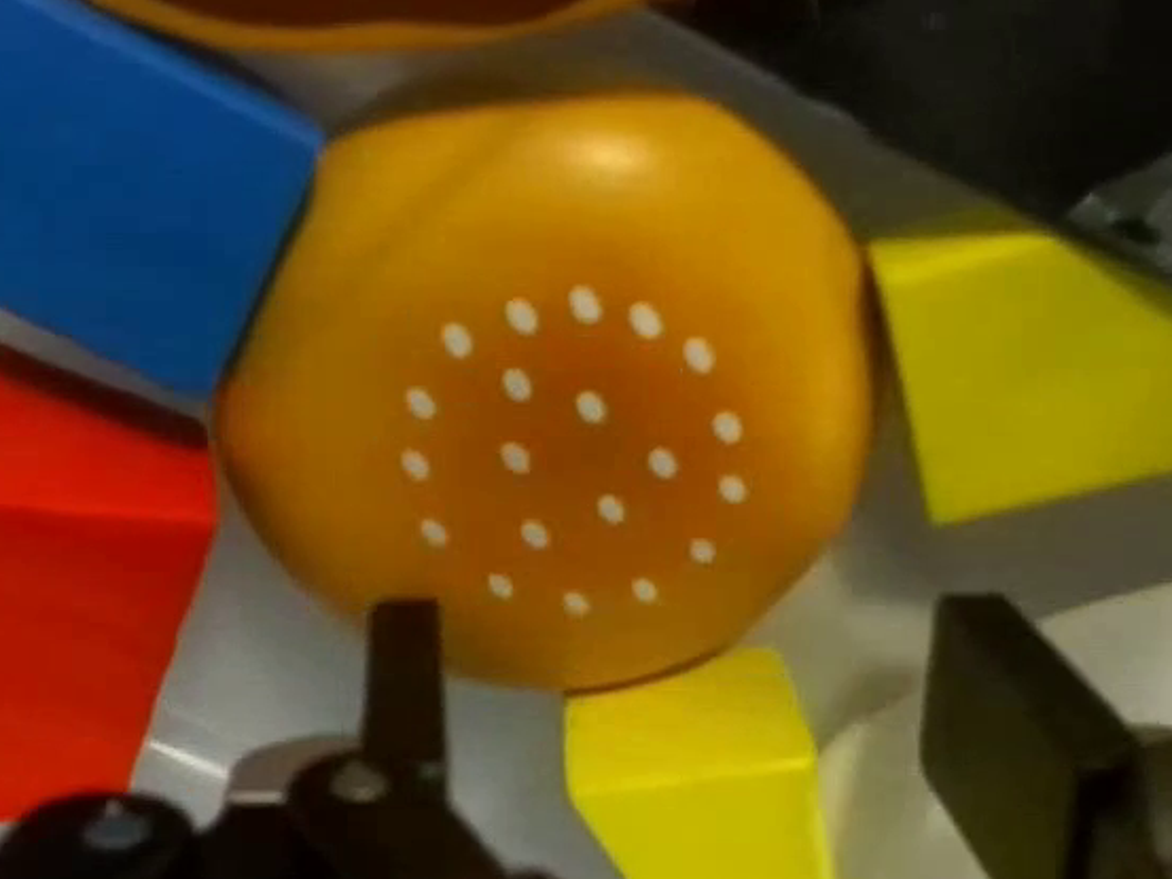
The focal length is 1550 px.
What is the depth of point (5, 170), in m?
0.153
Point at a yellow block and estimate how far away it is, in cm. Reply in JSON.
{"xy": [723, 848], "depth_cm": 16.5}
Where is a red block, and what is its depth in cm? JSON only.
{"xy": [11, 617], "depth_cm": 16.5}
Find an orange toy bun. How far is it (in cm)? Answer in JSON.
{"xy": [562, 363], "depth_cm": 15.4}
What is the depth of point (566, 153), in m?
0.148
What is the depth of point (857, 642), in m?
0.189
